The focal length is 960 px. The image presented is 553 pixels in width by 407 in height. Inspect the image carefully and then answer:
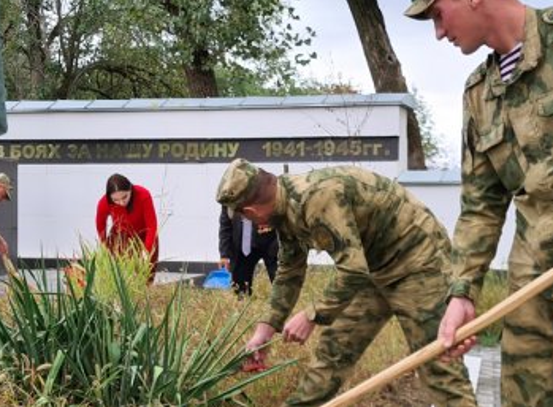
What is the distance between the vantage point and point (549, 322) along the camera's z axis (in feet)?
10.2

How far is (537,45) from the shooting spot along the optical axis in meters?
3.06

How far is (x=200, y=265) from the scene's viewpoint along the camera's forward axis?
54.2 feet

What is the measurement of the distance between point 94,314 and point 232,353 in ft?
2.42

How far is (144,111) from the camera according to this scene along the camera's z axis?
16.7 metres

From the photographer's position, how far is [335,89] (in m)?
19.6

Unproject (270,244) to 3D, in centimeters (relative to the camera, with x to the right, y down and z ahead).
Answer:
(-7, 42, 986)

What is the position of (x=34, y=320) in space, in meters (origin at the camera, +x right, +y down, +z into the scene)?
(-1.07, 0.52, 4.20)

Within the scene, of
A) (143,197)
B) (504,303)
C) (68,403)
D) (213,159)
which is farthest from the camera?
(213,159)

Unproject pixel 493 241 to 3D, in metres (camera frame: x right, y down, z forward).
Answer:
(0.75, 0.13, 3.37)

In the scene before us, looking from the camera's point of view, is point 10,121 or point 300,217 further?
point 10,121

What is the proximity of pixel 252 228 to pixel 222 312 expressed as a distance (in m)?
3.22

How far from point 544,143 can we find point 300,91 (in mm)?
34402

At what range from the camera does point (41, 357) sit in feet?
13.5

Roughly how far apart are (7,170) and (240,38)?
8.86 meters

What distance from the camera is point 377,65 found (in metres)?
19.9

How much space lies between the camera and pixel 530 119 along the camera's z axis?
10.1 ft

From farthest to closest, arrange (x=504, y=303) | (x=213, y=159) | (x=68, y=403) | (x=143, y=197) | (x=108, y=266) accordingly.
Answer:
1. (x=213, y=159)
2. (x=143, y=197)
3. (x=108, y=266)
4. (x=68, y=403)
5. (x=504, y=303)

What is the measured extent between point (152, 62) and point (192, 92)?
6.01 meters

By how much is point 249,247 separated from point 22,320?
548 cm

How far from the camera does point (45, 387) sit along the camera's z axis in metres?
3.81

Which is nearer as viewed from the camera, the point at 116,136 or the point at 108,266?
the point at 108,266

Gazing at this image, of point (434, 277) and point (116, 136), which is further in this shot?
point (116, 136)
